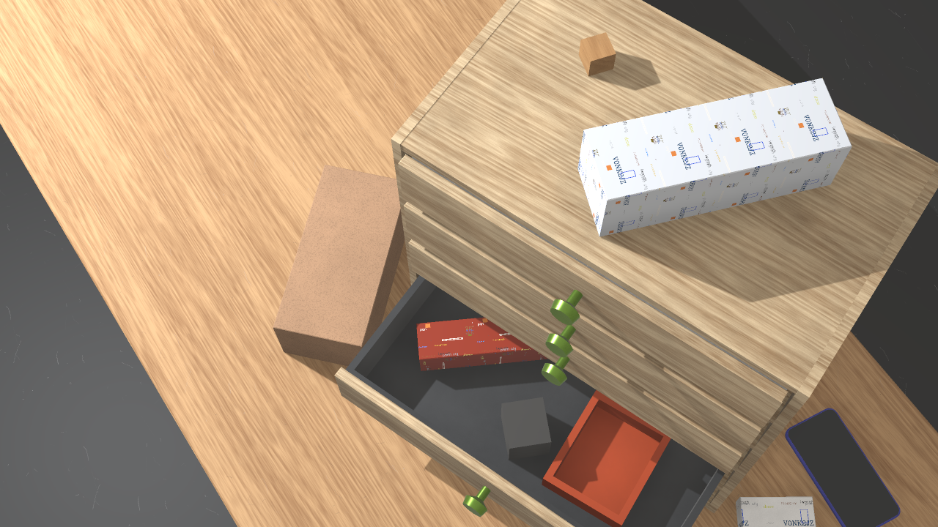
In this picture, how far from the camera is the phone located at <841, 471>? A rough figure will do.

Estimated at 1.4 m.

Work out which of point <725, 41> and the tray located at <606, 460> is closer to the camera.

The tray located at <606, 460> is nearer the lens.

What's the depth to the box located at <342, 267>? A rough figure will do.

1.4 m or so.

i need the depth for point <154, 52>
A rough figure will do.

Point <154, 52> sits about 1.7 m away.

